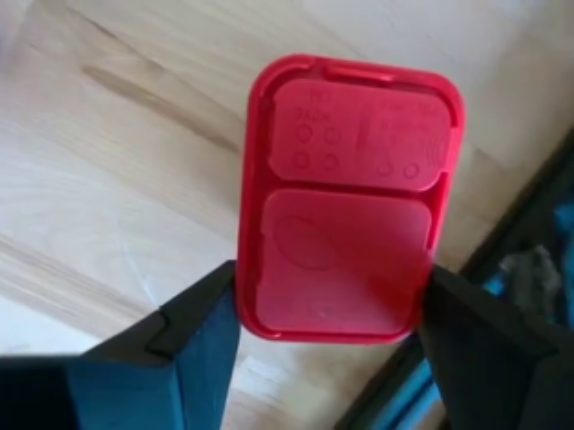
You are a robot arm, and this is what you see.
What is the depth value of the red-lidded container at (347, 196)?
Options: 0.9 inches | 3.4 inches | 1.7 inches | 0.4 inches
3.4 inches
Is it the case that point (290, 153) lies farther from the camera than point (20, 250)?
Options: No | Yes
No
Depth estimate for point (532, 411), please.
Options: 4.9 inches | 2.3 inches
2.3 inches
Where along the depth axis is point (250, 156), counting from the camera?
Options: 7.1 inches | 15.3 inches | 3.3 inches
3.3 inches
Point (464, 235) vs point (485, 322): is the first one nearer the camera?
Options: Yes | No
No
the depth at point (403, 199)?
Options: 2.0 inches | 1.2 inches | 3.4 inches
3.4 inches
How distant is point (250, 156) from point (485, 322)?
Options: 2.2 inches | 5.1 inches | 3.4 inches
2.2 inches
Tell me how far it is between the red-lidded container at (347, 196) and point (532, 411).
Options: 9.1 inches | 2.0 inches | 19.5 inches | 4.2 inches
2.0 inches
